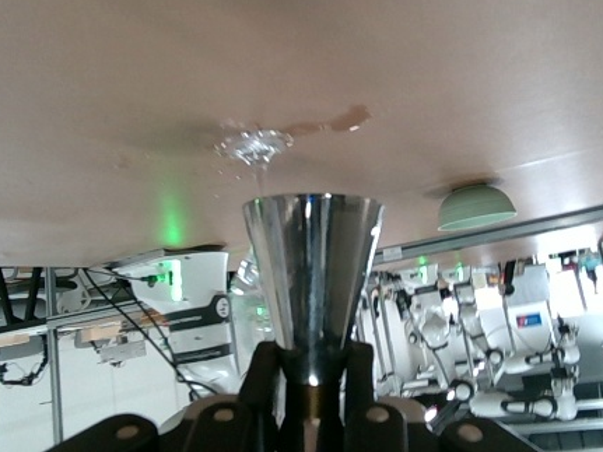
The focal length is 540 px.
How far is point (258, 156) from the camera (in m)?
0.531
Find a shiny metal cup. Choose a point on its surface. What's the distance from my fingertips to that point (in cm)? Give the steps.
Where the fingertips would meet: at (313, 394), depth: about 16.4 cm
Shiny metal cup: at (312, 239), depth: about 13.8 cm
Forward = object depth - fingertip depth = 13.8 - 16.4 = -2.6 cm
Right of the fingertips: about 0.2 cm
Down from the fingertips: about -4.9 cm
Distance = sqrt(forward^2 + right^2 + down^2) = sqrt((-2.6)^2 + 0.2^2 + (-4.9)^2) = 5.6 cm
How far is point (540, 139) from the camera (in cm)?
66.8
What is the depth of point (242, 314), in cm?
104.1
